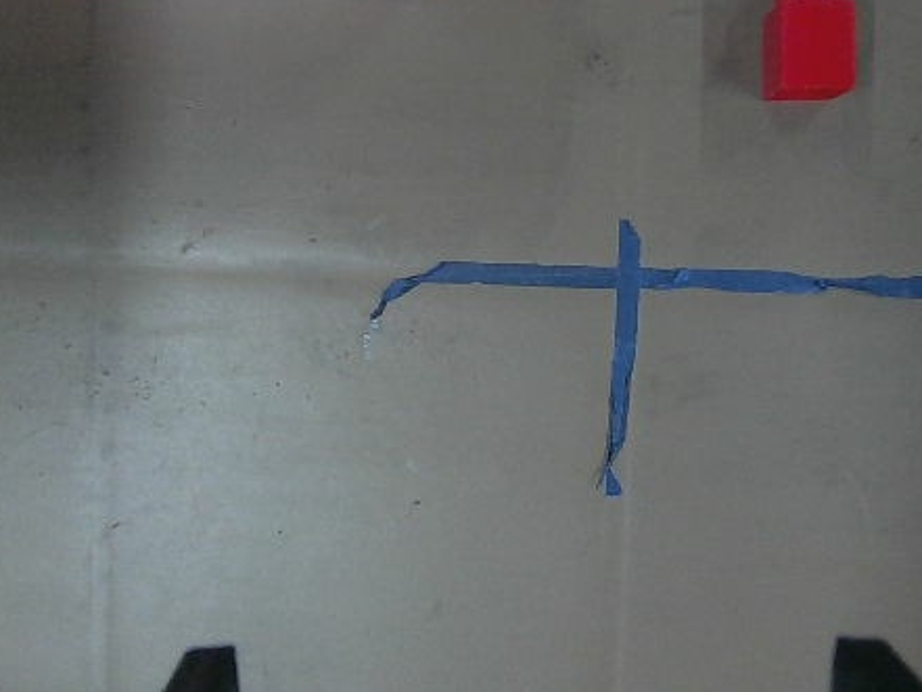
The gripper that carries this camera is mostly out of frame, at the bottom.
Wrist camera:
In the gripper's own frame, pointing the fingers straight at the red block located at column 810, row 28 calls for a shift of 13 centimetres to the right and 15 centimetres up.
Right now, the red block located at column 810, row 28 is 33 centimetres from the gripper tips.
